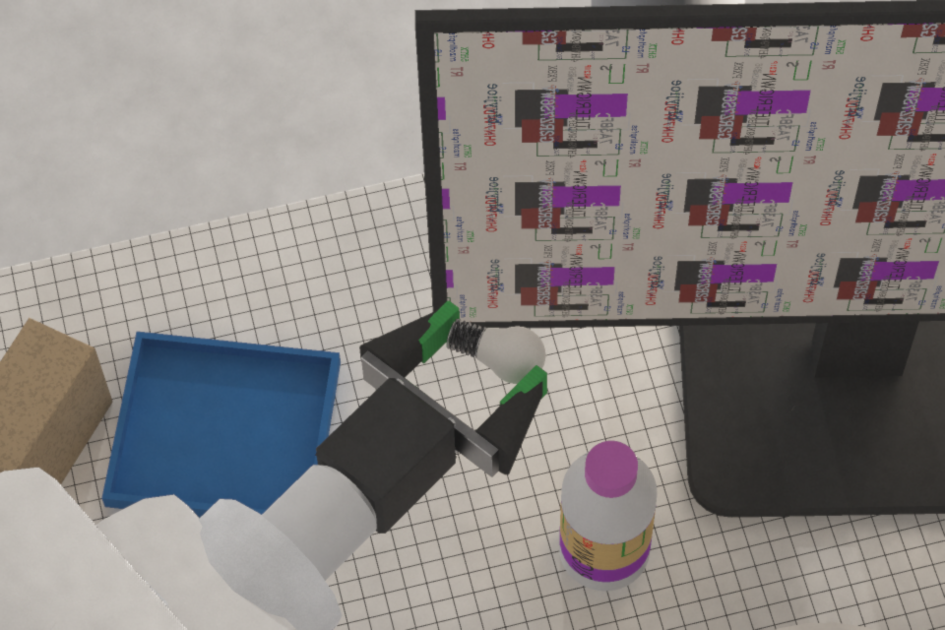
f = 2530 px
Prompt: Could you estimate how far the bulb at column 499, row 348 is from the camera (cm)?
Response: The bulb at column 499, row 348 sits about 126cm away.

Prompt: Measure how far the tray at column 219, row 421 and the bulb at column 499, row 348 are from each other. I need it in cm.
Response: It's about 37cm.

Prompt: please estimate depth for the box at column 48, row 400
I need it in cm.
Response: About 151cm.

